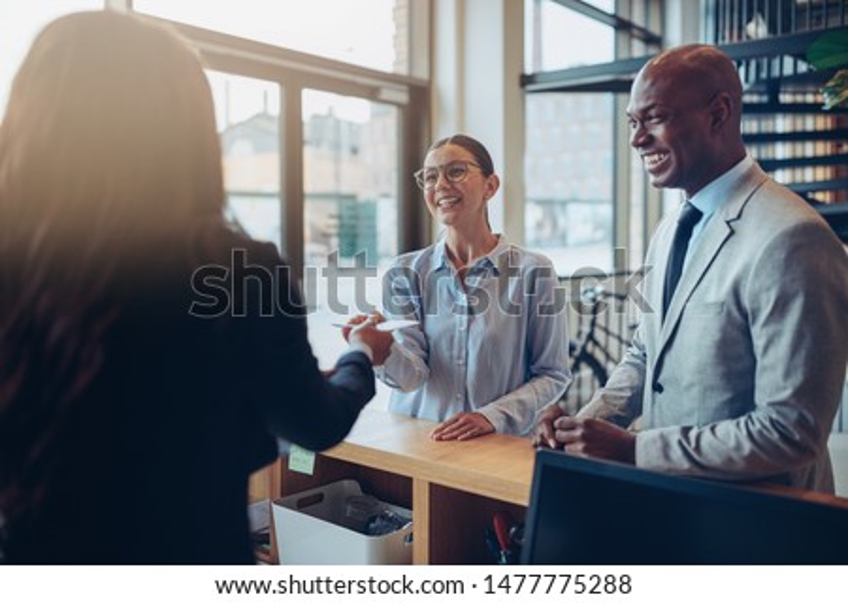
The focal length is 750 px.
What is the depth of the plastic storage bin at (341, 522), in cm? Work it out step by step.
Endpoints: (272, 521), (412, 521)
Actual size ≈ 26.5 cm
Size in the image = 412 - 272 = 140 px
Distance = focal length * actual size / size in the image = 750 * 26.5 / 140 = 142.0 cm
